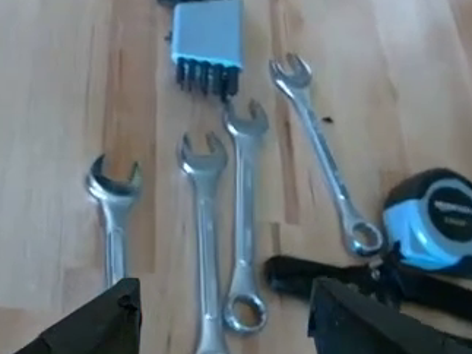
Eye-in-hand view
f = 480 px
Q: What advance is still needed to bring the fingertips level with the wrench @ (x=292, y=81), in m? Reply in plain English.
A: The wrench @ (x=292, y=81) lies ahead of the gripper tips, along the gripper axis, by 0.225m.
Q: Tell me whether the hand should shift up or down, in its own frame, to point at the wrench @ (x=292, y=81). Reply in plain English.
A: For pointing at the wrench @ (x=292, y=81), the required vertical shift in the end effector's frame is up.
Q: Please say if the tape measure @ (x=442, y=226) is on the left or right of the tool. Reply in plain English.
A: The lateral correction needed for the tape measure @ (x=442, y=226) is to the right.
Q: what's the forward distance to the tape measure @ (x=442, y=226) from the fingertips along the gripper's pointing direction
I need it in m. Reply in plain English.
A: Depth-wise, along the approach, the tape measure @ (x=442, y=226) lies in front of the fingers by 0.153m.
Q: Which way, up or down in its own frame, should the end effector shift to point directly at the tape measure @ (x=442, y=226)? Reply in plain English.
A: For pointing at the tape measure @ (x=442, y=226), the required vertical shift in gripper coordinates is down.
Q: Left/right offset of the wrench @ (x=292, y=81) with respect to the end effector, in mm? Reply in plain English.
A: Centering the tool tip on the wrench @ (x=292, y=81) calls for a sideways translation of 56mm to the right.
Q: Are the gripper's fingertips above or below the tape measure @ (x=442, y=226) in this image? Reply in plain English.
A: In the image, the gripper's fingertips are below the tape measure @ (x=442, y=226).
